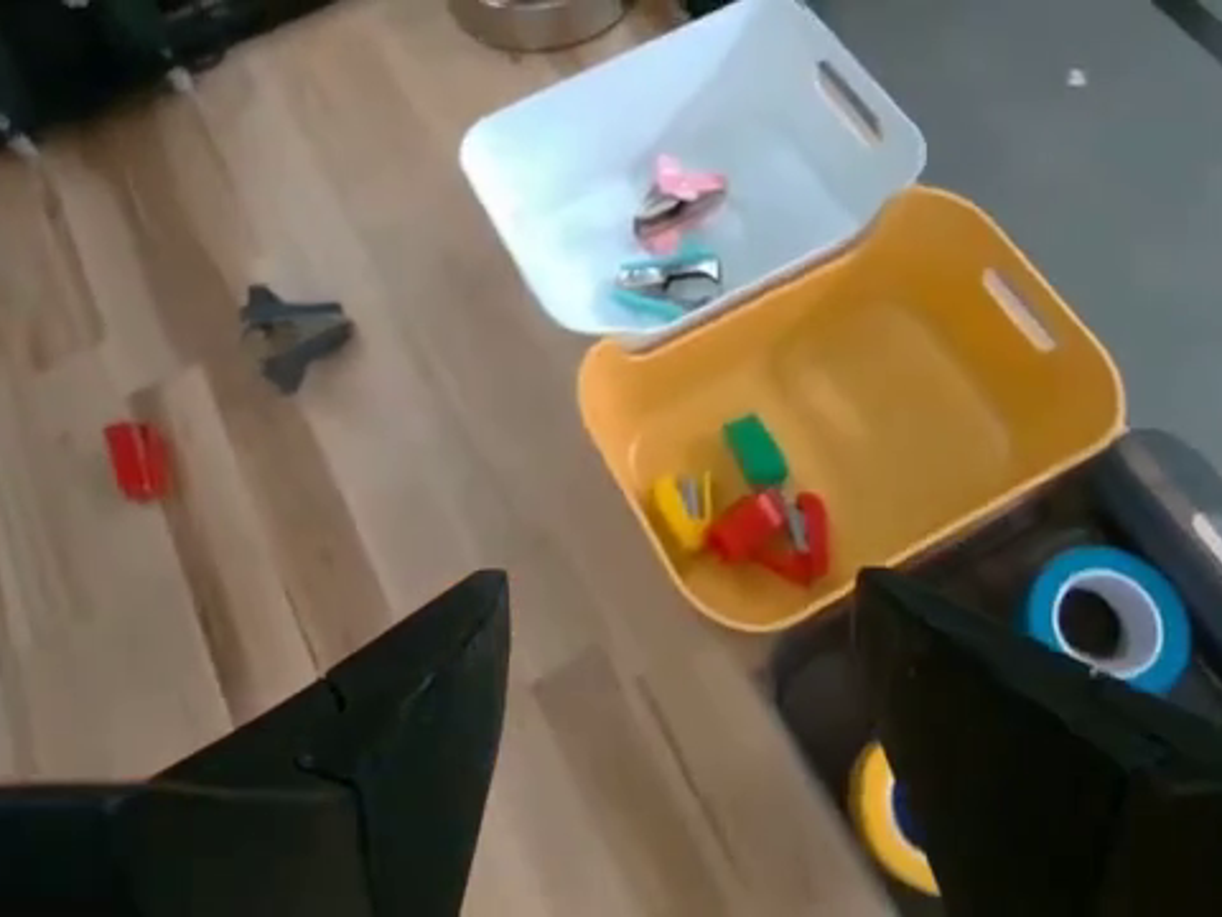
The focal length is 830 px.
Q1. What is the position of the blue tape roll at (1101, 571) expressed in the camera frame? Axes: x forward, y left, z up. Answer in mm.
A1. 332, -197, -47

